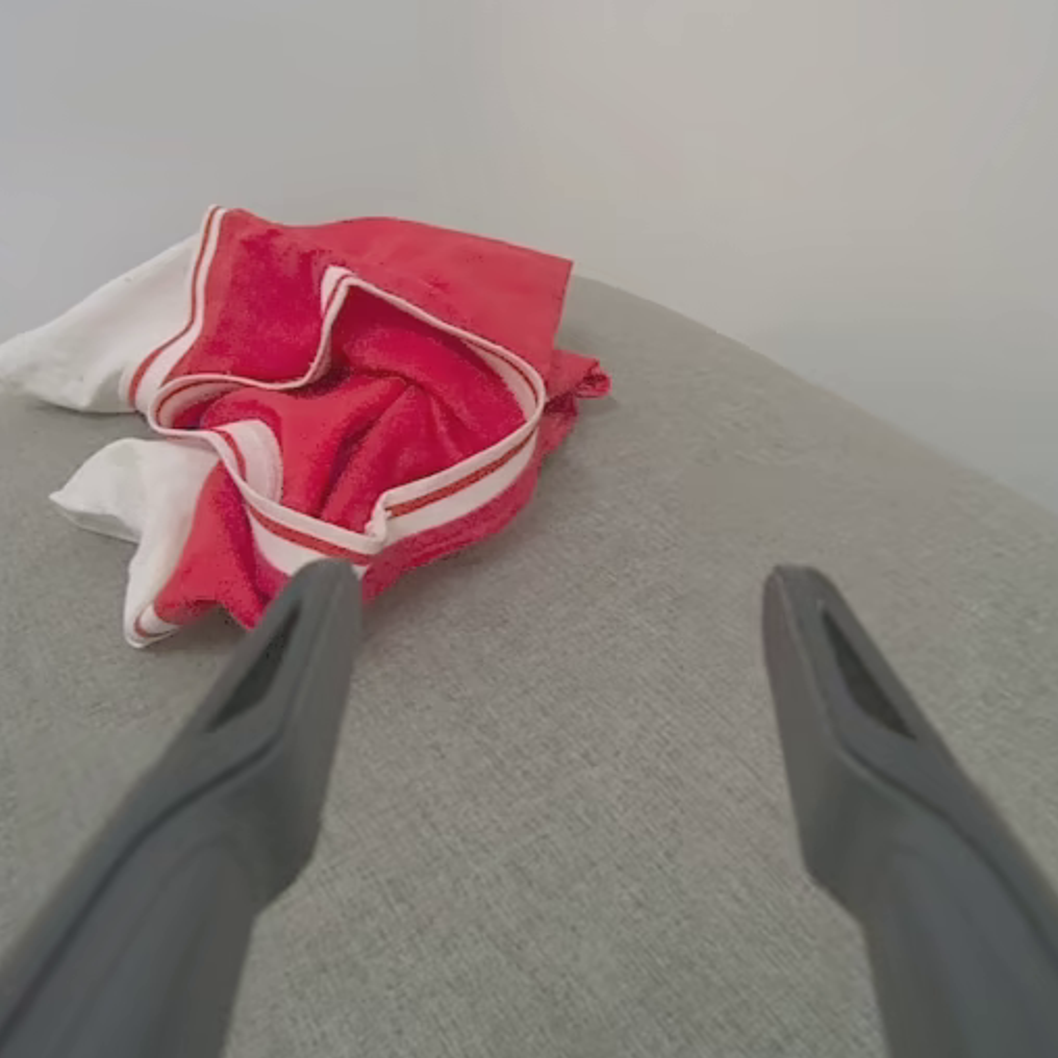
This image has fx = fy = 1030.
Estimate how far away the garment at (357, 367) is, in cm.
38.1
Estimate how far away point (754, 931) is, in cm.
22.4
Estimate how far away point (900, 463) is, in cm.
39.4
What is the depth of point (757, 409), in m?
0.423
